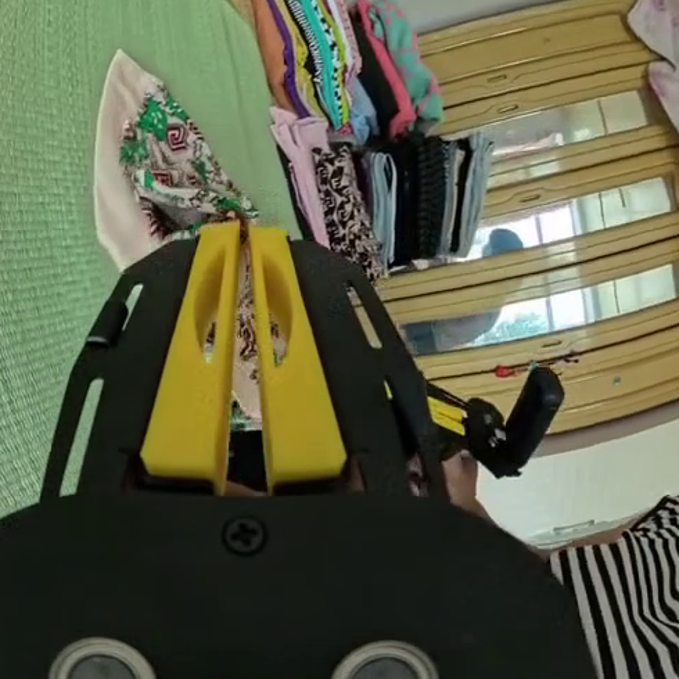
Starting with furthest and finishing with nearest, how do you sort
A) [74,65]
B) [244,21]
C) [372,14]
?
[372,14] > [244,21] > [74,65]

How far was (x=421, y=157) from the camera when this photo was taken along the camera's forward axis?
3.293 ft

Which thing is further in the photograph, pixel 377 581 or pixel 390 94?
pixel 390 94

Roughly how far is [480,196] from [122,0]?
40.40 inches

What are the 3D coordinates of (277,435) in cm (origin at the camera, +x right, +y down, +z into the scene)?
(-1.1, 1.8, 7.3)

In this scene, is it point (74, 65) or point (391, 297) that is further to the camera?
point (391, 297)

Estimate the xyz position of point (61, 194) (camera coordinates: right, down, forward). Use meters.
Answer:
(-0.190, -0.093, 0.207)

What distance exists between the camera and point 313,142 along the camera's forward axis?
0.746 m

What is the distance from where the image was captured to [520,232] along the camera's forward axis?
135.5cm

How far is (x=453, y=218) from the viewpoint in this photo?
107.1 centimetres

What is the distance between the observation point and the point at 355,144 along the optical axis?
40.68 inches

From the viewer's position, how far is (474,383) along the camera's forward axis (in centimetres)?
155.8

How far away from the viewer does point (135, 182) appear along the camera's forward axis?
0.914 feet

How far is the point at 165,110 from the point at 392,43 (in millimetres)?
859

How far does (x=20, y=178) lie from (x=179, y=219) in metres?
0.174

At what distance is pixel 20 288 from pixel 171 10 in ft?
1.328

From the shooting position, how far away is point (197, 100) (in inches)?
15.07

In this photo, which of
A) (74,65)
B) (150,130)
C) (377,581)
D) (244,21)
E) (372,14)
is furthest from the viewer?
(372,14)

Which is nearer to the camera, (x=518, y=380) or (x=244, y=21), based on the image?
(x=244, y=21)

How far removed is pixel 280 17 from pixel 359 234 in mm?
488

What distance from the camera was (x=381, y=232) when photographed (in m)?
1.039

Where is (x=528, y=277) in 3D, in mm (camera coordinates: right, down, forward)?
(719, -196, 1401)

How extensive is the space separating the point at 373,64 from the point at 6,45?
3.221 ft
